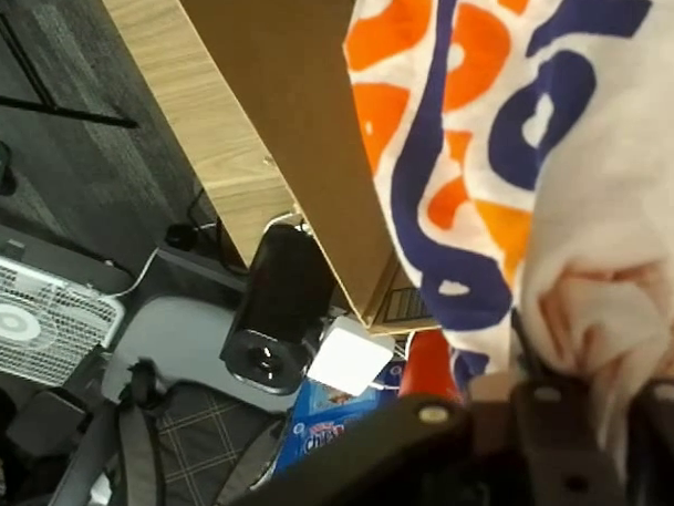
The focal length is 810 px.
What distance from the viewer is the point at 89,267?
2.22 m

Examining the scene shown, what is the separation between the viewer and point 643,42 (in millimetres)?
140

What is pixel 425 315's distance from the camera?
2.156ft

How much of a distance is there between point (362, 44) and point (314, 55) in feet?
1.63

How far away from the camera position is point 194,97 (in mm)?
897

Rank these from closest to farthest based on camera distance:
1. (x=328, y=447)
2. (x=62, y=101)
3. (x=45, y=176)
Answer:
(x=328, y=447) → (x=62, y=101) → (x=45, y=176)

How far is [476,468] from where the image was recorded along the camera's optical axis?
11.9 centimetres

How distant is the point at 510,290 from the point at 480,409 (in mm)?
38

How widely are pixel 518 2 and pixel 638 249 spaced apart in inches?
2.26

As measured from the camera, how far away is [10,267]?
7.079 feet

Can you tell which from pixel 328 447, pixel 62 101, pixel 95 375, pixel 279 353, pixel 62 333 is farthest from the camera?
pixel 62 333

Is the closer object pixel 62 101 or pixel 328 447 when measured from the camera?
pixel 328 447

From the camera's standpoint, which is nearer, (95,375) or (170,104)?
(170,104)

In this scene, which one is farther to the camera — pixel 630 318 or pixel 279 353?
pixel 279 353

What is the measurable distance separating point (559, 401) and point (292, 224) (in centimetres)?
86.4

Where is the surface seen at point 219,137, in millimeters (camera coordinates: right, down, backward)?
(-129, -129, -925)

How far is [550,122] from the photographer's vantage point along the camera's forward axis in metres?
0.14

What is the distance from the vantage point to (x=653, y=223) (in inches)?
5.34

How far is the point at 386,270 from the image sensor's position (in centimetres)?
71.0

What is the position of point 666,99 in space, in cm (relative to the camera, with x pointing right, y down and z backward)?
(5.8, -2.7, -13.8)

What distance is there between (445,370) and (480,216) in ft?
2.33

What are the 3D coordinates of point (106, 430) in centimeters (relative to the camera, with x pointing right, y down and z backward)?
(-43.9, 34.1, -161.6)

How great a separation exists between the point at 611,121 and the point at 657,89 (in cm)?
1.0
